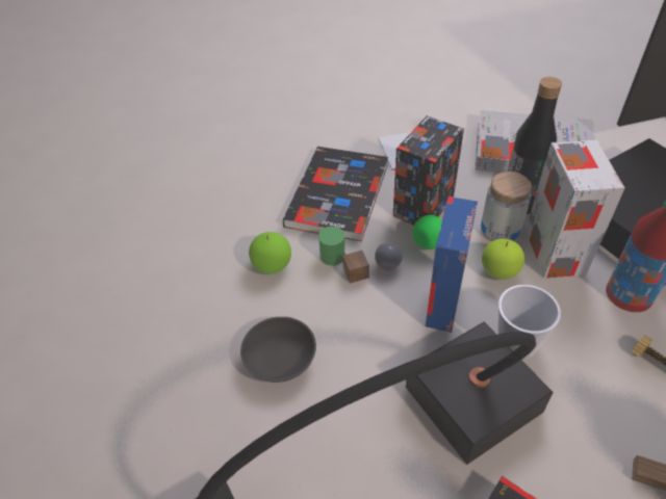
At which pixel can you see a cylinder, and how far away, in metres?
(331, 245), 0.894 metres

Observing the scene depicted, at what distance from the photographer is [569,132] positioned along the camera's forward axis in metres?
1.079

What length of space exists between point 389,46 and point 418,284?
0.693 m

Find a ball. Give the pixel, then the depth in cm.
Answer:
(427, 231), 90.6 cm

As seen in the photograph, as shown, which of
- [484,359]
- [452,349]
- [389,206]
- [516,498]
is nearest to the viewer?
[452,349]

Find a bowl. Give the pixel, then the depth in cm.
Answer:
(278,348), 82.7 cm

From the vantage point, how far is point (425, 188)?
2.980 feet

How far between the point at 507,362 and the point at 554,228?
10.78 inches

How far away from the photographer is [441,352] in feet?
1.547

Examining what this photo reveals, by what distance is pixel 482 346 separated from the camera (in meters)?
0.484

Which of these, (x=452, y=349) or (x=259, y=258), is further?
(x=259, y=258)

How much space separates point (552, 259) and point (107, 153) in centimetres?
81.9

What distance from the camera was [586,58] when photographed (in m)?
1.295

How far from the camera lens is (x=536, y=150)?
34.93 inches

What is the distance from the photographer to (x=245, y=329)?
2.807 feet

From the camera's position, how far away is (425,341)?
83.0cm

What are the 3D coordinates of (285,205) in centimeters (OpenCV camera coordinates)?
(-8.1, -7.6, 102.3)

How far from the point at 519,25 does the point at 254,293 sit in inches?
37.63

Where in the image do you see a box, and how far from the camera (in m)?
(450, 263), 0.734 m

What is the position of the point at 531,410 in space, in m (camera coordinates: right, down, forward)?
(0.235, 0.191, 0.709)

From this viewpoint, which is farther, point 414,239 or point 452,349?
point 414,239
